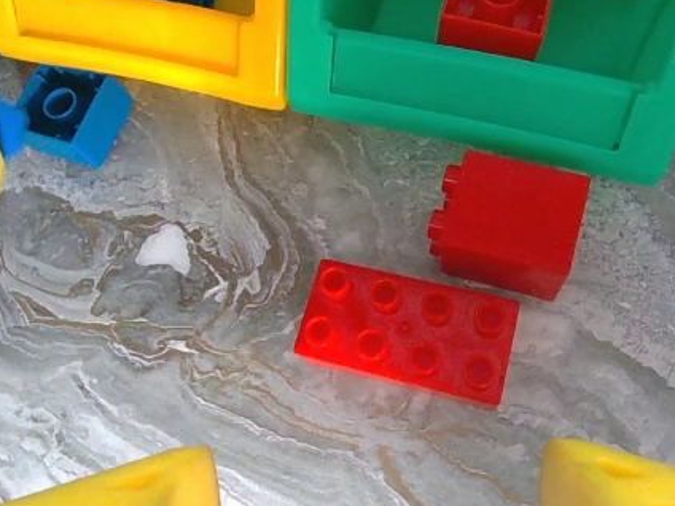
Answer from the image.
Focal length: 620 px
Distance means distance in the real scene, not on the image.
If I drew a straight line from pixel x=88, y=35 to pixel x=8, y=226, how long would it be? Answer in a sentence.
The distance is about 8 centimetres.

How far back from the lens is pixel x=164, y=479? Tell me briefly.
Maybe 8 centimetres.

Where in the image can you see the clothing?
The camera can't see the clothing from here.

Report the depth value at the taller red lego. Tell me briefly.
About 18 centimetres from the camera.

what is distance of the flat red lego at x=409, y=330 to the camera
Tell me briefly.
Looks like 19 centimetres.

